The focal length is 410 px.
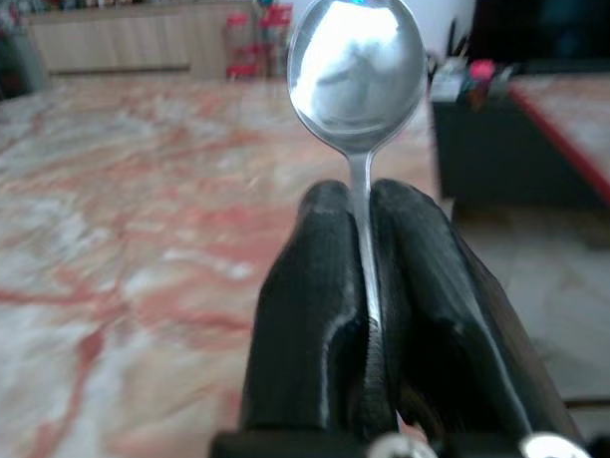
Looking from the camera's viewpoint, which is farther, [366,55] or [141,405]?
[141,405]

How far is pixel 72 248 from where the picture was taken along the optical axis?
32.4 centimetres

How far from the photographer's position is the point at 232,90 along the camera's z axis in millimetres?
985

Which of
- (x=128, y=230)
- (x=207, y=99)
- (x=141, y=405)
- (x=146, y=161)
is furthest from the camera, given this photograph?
(x=207, y=99)

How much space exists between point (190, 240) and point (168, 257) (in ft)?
0.090

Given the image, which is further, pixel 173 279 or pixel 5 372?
pixel 173 279

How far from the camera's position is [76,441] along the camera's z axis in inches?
6.68

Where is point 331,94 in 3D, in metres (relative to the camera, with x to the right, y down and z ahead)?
(0.008, -0.039, 0.115)

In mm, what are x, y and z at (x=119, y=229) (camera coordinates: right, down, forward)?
(-163, 1, 351)

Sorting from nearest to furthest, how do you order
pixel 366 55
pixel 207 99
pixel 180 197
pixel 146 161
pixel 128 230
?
pixel 366 55 → pixel 128 230 → pixel 180 197 → pixel 146 161 → pixel 207 99

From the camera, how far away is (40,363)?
21.0 cm

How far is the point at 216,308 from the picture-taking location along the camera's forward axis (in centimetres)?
24.1

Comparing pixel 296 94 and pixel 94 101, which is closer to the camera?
pixel 296 94

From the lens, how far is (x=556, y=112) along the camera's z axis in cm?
66.0

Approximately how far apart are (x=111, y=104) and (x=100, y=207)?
0.644m

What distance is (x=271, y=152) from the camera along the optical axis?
0.526 meters

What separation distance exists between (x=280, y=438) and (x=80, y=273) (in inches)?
11.00

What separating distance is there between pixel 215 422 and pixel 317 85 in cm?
14.1

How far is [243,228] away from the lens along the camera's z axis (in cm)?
33.9

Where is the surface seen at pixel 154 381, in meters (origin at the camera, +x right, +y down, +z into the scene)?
(-0.072, 0.073, 0.194)

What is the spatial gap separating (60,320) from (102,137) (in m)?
0.531

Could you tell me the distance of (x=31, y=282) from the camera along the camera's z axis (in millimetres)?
281
